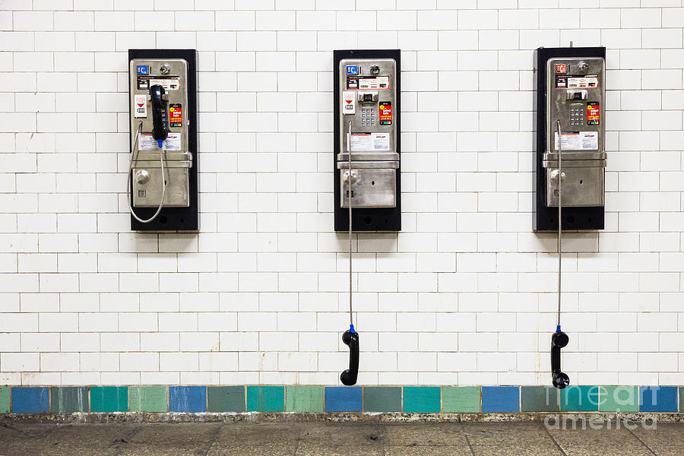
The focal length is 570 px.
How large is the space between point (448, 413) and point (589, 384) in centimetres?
80

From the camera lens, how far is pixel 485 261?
3.17 meters

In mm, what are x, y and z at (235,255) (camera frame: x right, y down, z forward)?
(-593, 155, 3176)

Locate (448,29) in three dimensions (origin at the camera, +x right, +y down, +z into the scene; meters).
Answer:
(0.58, -1.09, 3.12)

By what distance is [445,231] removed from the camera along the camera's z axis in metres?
3.17

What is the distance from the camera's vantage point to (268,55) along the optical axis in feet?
10.3

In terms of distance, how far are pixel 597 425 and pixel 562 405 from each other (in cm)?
20

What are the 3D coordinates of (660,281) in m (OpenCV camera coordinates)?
(1.77, 0.30, 3.16)

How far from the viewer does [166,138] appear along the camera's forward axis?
3.03 metres

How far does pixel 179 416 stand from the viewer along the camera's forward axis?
3186 millimetres

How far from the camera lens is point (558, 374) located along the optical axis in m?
2.87

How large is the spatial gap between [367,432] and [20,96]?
2646mm

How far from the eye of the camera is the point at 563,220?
10.2 feet

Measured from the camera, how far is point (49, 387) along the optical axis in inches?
125

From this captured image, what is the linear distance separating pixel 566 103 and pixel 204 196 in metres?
2.02

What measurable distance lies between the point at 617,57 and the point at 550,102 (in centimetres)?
50

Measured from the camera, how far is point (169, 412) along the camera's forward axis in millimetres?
3189

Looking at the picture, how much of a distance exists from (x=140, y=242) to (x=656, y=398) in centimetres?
302
